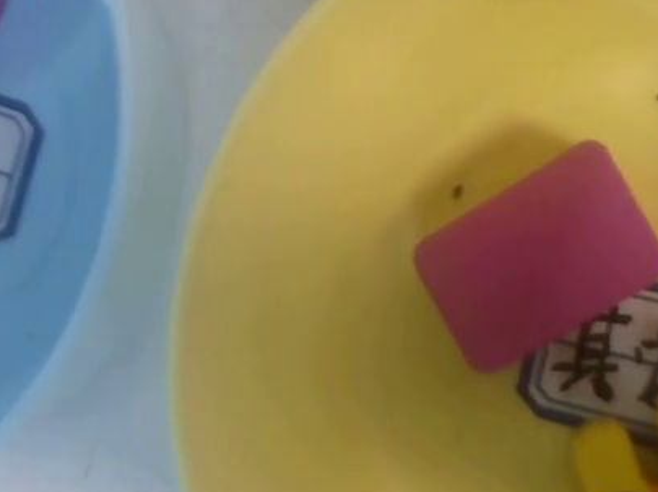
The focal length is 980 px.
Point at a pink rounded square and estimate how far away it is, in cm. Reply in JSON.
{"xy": [540, 254], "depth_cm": 14.5}
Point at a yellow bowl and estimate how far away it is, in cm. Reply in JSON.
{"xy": [327, 473], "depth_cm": 14.8}
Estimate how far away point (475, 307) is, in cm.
14.7
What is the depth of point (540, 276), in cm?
14.5
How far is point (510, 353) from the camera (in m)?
0.147
